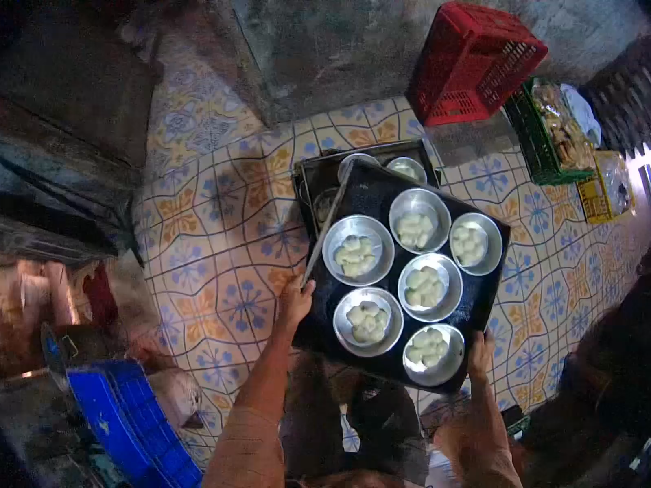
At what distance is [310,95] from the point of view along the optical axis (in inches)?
36.14

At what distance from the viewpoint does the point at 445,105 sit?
0.982 meters

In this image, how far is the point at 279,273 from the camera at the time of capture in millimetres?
999

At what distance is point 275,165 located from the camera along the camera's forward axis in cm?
103.4

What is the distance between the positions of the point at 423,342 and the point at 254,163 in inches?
37.66

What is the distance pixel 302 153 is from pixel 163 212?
736 millimetres

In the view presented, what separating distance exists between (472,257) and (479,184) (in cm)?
62.0

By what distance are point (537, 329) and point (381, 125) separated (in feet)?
4.187

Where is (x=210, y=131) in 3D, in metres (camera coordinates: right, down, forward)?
(-0.584, -0.562, 1.070)

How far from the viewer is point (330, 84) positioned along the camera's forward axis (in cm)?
88.4

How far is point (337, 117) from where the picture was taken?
40.56 inches

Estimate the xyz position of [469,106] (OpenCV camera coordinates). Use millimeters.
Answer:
(725, -711, 977)

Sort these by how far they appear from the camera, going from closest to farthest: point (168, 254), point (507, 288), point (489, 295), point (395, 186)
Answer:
point (489, 295)
point (395, 186)
point (507, 288)
point (168, 254)

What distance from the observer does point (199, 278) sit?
3.299 ft

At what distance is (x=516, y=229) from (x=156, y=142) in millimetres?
1927

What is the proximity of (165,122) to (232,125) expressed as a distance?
1.604ft

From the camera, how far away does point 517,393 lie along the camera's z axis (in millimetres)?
823

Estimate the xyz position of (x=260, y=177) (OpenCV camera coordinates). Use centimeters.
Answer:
(-28.2, -28.5, 103.2)

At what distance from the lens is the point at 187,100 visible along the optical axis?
1.097m

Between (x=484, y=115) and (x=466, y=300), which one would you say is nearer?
(x=466, y=300)

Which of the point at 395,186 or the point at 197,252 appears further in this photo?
the point at 197,252

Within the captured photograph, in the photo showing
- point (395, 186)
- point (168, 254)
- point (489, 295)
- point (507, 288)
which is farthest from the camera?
point (168, 254)
